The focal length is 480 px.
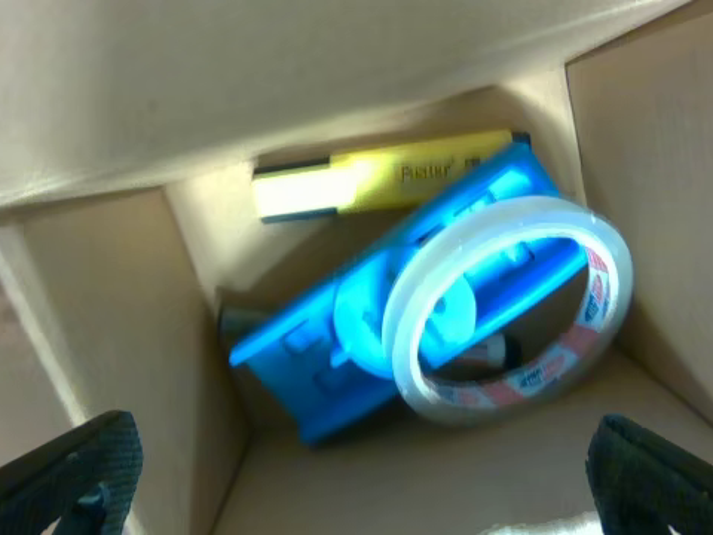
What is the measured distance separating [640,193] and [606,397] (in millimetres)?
78

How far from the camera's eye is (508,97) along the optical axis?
0.660 ft

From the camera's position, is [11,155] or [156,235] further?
[156,235]

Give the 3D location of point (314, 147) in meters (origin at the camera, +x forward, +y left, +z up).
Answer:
(0.207, 0.018, 0.051)

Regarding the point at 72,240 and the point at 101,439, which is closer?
the point at 101,439

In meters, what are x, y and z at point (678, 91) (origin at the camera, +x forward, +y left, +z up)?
(0.130, -0.088, 0.048)

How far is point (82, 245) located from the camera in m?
0.15

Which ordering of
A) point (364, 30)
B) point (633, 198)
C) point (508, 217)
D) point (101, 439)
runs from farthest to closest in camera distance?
point (633, 198) > point (508, 217) > point (364, 30) > point (101, 439)

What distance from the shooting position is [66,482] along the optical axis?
0.248 ft

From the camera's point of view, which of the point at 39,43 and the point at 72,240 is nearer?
the point at 39,43

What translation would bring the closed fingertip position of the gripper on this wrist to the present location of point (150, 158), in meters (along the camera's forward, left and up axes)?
(0.023, 0.050, 0.061)

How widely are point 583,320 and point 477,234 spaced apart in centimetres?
7.5

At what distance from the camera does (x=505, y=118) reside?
20.4 cm

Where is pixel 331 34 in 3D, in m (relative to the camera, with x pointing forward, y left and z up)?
(0.112, 0.006, 0.054)

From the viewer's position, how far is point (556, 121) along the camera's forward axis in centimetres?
20.3

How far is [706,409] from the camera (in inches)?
6.11

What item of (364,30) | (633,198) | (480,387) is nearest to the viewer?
(364,30)

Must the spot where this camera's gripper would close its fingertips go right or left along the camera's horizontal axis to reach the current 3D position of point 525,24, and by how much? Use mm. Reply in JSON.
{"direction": "right", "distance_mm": 38}

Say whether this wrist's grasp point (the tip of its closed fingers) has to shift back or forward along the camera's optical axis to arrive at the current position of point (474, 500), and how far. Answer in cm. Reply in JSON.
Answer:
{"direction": "forward", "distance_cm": 5.9}

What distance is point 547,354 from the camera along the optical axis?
0.653 ft

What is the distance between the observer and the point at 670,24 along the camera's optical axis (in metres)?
0.13

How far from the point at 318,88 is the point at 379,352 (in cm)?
10.2

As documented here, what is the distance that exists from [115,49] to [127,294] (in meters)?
0.09

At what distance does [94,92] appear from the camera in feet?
0.39

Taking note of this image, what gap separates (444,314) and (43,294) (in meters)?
0.13

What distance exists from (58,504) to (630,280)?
0.18 m

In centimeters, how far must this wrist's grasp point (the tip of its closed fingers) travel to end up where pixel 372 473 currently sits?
9.7
